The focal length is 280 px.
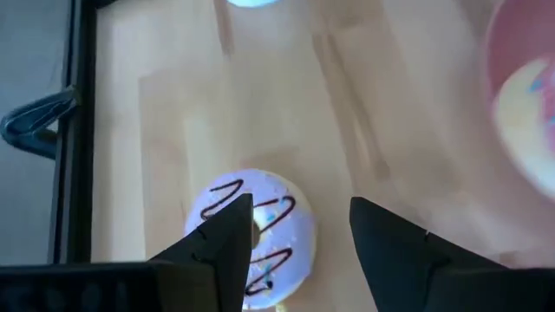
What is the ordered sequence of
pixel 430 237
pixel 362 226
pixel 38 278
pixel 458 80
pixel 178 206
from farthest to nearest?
pixel 178 206 > pixel 458 80 > pixel 362 226 > pixel 430 237 > pixel 38 278

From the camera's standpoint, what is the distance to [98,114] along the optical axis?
290 millimetres

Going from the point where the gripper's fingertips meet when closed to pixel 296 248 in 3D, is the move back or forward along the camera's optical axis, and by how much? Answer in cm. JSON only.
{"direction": "forward", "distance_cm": 4.1}

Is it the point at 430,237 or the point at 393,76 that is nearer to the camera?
the point at 430,237

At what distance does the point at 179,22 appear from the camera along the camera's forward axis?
29.7 cm

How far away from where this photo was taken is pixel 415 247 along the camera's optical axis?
2.56 inches

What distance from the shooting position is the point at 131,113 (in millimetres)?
275

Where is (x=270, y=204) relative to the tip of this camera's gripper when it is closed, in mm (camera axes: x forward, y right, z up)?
(51, -16, -7)

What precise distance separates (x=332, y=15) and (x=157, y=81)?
0.18 meters

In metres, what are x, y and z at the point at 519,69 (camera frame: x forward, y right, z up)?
(0.158, 0.136, 0.051)

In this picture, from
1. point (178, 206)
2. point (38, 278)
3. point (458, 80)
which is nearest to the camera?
point (38, 278)

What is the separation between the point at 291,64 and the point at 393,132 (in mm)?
99

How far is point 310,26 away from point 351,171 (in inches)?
5.25

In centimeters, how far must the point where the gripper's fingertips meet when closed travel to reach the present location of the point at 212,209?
8.1

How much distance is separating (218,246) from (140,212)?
0.635 feet

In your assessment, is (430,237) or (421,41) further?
(421,41)

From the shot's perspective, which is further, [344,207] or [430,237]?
[344,207]

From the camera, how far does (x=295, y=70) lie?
228 millimetres

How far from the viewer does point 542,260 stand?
5.55 inches

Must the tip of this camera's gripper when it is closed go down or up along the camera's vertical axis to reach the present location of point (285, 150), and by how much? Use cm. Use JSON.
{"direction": "up", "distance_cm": 2.5}

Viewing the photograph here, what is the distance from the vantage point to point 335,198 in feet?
0.60

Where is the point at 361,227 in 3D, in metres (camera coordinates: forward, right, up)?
(0.093, 0.027, -0.023)

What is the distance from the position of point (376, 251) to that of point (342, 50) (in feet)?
0.59

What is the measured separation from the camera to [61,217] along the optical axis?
24.3 cm

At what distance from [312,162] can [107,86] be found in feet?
0.81

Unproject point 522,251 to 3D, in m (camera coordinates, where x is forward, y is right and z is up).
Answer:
(0.144, 0.126, -0.048)

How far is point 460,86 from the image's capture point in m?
0.18
